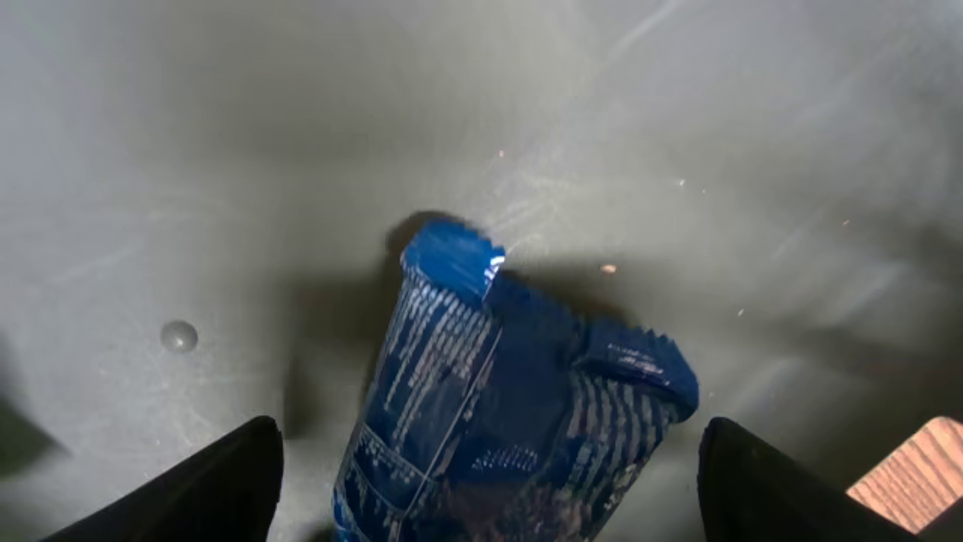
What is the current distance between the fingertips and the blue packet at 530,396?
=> 0.8 inches.
